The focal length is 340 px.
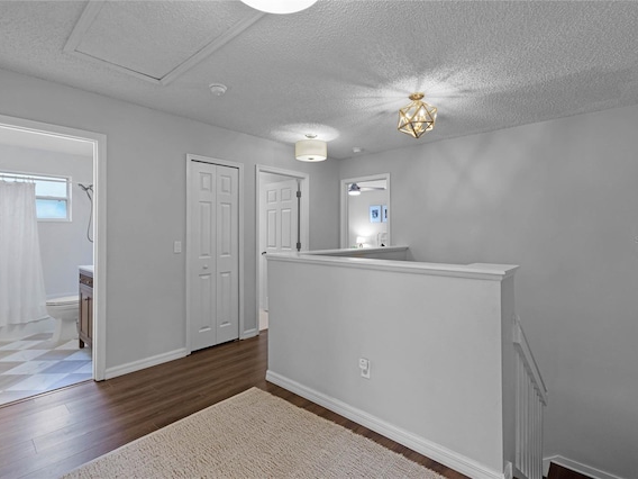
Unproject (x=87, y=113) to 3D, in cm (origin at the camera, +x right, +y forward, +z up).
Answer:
(-196, 281, 107)

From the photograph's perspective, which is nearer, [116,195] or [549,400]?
[116,195]

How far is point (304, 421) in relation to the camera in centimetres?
229

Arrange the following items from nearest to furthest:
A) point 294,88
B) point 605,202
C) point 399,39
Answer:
point 399,39
point 294,88
point 605,202

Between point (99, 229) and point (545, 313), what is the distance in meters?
4.43

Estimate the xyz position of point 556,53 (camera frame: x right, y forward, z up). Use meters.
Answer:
(1.56, 2.22, 1.22)

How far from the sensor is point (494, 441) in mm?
1730

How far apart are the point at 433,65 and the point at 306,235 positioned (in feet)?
9.79

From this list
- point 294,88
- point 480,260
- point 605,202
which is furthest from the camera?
point 480,260

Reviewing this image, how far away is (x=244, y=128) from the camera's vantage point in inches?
152

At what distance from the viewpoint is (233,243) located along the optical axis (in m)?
4.01

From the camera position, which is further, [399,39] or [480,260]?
[480,260]

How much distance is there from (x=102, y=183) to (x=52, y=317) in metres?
2.42

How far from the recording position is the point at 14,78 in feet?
8.08

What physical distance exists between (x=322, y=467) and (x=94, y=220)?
258cm

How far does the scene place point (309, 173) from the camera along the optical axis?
4.98 meters

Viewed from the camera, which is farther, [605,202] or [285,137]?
[285,137]

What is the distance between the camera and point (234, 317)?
402 cm

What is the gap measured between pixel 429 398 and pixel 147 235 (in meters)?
2.78

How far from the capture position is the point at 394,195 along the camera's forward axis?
4852mm

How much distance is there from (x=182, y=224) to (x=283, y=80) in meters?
1.80

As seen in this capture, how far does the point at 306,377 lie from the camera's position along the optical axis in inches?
104

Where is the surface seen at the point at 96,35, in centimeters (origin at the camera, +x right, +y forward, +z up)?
(-134, 201, 123)
